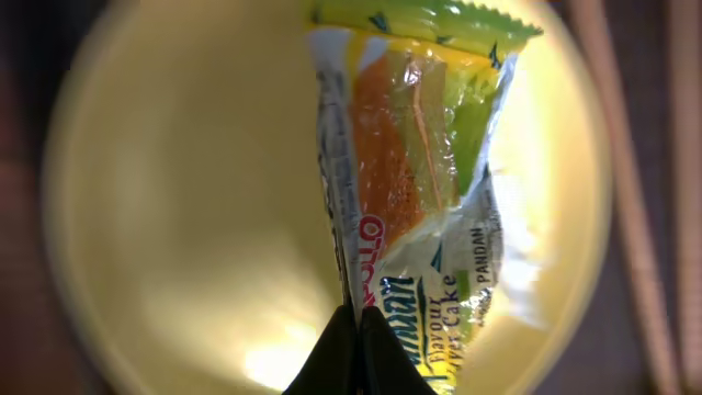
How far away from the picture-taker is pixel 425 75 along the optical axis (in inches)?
4.45

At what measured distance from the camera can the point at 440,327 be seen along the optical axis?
0.381 ft

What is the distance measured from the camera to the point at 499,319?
0.489ft

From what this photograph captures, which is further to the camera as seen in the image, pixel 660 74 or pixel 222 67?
pixel 660 74

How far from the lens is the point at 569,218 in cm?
14.6

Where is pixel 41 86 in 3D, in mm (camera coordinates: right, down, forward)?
(-99, -35, 112)

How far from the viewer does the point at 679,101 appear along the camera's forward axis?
176mm

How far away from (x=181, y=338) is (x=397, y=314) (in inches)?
2.83

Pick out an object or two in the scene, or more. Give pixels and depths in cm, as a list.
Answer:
- green-yellow-orange snack wrapper (422, 165): 11.2 cm
- plate (188, 209): 12.3 cm

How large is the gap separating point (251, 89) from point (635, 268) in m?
0.196

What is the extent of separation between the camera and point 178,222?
0.123 m

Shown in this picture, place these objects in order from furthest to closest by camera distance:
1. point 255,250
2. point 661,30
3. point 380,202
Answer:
point 661,30 → point 255,250 → point 380,202

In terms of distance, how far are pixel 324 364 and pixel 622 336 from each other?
179 mm

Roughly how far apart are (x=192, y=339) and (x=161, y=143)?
67 millimetres

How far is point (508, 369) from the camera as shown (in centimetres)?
14.0

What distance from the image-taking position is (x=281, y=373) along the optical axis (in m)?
0.130

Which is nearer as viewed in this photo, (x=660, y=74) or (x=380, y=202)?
(x=380, y=202)

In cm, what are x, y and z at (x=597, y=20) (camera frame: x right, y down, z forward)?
(11.2, -8.2, 16.2)
